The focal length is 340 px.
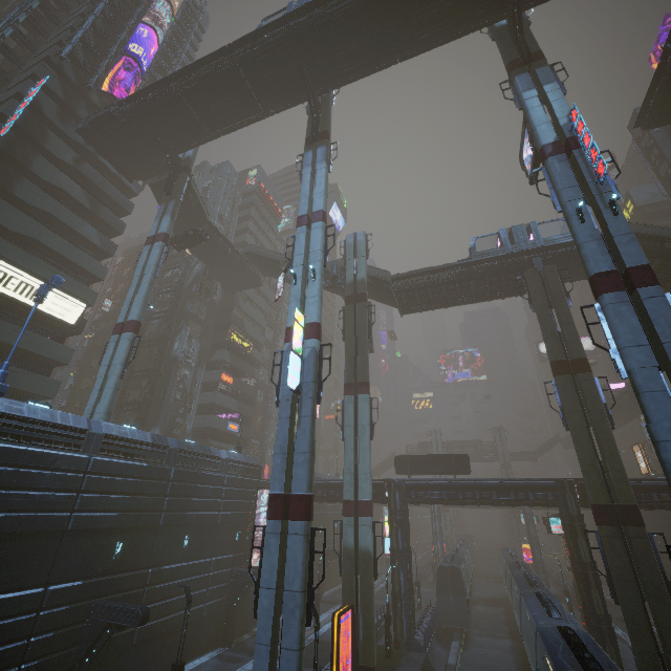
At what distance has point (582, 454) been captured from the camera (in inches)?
816

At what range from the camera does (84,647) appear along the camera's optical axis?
1684 centimetres

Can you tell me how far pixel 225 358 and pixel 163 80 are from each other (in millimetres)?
30331

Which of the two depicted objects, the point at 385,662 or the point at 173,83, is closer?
the point at 385,662

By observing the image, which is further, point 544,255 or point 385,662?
point 544,255

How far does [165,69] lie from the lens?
42.5 metres

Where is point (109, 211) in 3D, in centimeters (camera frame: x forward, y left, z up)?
(3497, 2355, 1295)

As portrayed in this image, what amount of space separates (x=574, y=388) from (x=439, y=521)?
41.0 metres

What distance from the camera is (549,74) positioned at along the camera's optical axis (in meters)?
21.2

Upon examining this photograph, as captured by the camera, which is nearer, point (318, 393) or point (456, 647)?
point (318, 393)

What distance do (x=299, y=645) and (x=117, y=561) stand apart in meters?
13.1

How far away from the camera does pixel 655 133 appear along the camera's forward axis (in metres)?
45.6

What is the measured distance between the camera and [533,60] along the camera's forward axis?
871 inches

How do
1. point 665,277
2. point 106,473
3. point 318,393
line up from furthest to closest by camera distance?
point 665,277 > point 106,473 > point 318,393

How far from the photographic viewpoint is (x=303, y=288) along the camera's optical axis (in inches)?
843

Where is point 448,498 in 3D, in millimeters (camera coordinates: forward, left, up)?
(29078, -9768, -14130)

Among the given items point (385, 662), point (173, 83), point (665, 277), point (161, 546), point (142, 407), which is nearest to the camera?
point (161, 546)

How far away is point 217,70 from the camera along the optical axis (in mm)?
27516

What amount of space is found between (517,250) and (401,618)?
33035mm

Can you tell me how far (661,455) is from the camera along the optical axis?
38.3 ft

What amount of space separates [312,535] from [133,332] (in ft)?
65.8

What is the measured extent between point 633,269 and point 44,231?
41.0 m

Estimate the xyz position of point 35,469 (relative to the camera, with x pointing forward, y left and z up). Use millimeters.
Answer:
(16531, 14801, -6587)
